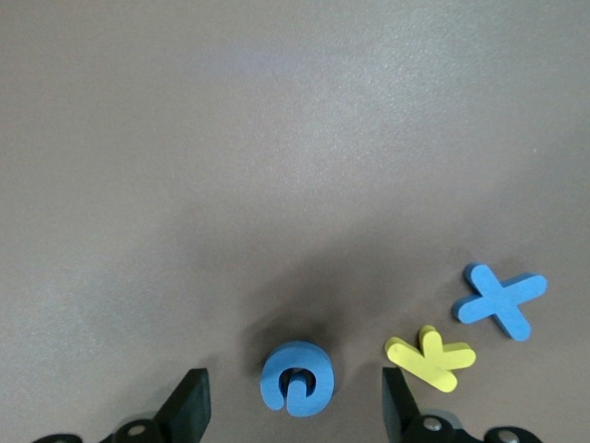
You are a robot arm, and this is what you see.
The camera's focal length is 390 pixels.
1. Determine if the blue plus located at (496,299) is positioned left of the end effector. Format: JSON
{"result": false}
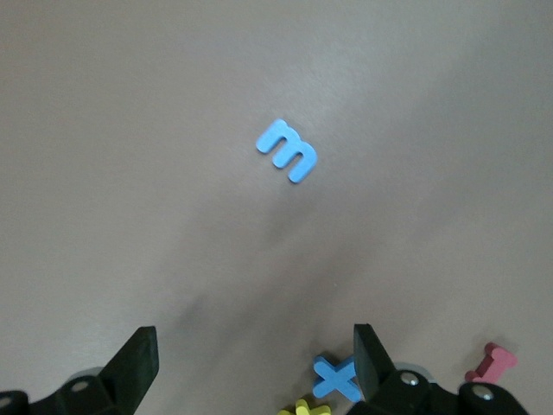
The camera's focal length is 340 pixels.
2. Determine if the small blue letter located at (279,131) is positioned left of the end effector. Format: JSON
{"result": false}
